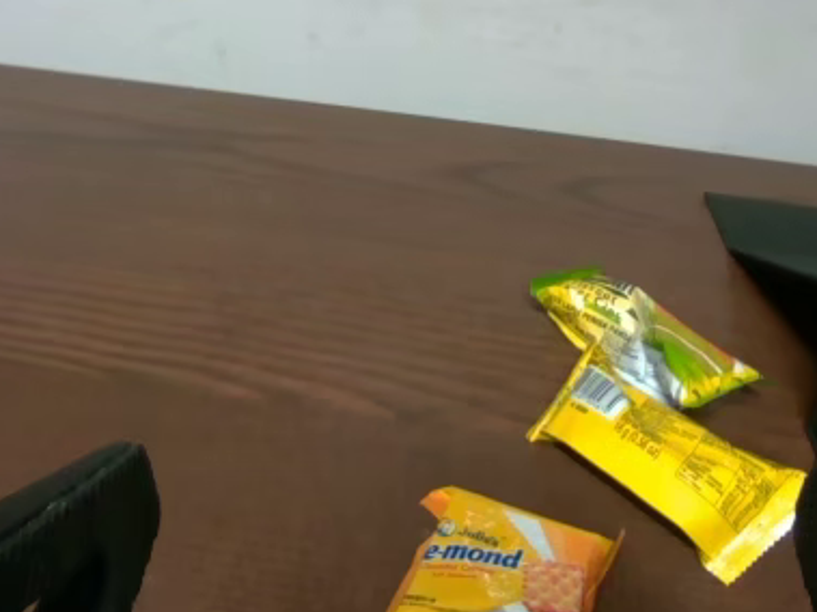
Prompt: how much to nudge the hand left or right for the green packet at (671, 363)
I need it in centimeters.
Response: 9.4 to the right

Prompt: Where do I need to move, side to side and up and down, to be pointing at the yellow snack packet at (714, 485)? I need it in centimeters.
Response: 9.5 to the right / 13.5 down

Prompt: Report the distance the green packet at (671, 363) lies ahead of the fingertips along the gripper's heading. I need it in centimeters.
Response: 20.0

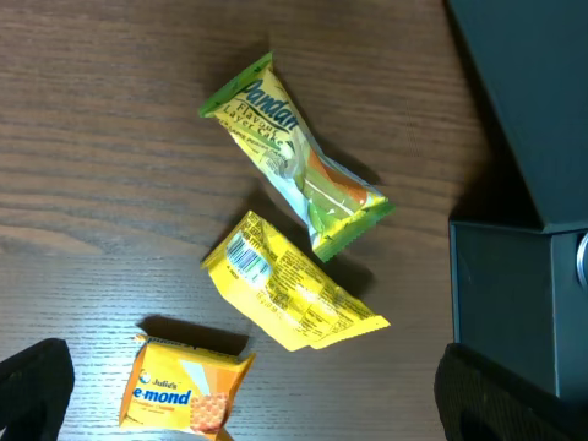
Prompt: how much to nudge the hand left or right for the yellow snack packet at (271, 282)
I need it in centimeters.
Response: 1.2 to the right

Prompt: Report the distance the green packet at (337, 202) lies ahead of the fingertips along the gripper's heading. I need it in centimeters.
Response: 13.9

